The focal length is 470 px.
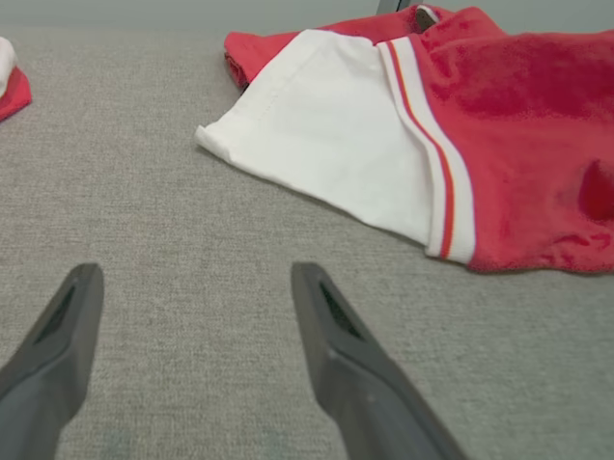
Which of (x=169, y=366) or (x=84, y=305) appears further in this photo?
(x=169, y=366)

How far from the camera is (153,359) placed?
15.1 cm

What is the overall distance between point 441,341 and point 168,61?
256 mm

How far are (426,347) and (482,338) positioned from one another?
0.023 meters

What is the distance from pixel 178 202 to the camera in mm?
205

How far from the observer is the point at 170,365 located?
0.495 feet

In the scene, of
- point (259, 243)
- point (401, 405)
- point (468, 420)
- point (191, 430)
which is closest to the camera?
point (401, 405)

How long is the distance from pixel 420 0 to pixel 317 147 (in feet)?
1.935

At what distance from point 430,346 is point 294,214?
77mm

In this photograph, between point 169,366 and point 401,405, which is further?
point 169,366

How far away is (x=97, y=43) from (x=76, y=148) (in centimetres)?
15.5

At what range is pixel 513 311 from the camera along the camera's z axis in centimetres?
20.1

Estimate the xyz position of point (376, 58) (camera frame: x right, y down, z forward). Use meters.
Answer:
(0.038, -0.098, 0.285)

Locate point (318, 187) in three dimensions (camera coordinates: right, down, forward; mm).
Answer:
(5, -20, 226)

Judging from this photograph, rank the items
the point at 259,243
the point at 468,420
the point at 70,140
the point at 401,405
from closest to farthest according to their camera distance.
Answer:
1. the point at 401,405
2. the point at 468,420
3. the point at 259,243
4. the point at 70,140

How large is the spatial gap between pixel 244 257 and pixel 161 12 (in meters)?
0.577

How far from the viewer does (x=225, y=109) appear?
275mm

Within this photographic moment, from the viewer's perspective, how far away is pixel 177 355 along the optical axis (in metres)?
0.154

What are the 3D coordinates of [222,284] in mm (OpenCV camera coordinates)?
(-32, 21, 179)

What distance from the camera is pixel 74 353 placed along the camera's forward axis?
0.075 m

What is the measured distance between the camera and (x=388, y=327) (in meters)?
0.182

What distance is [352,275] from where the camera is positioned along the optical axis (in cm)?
19.5

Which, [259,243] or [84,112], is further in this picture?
[84,112]
